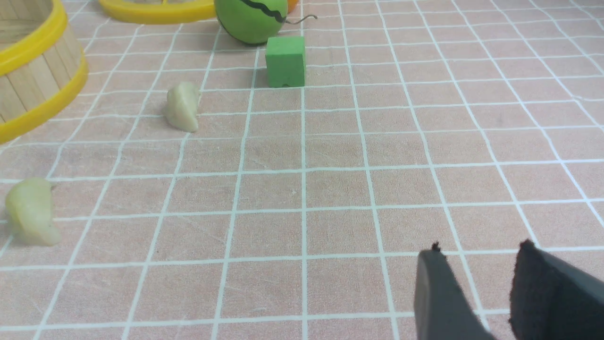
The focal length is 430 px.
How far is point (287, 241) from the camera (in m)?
0.272
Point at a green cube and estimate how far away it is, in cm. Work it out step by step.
Position in the image: (286, 52)
Edge pixels: (285, 36), (285, 86)
Apparent size = 86 - 36 = 50 px
Physical size: about 4.5 cm
Distance from the camera = focal length * physical size / apparent size = 430 * 4.5 / 50 = 38.7 cm
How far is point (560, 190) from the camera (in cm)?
29.6
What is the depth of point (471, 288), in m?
0.243
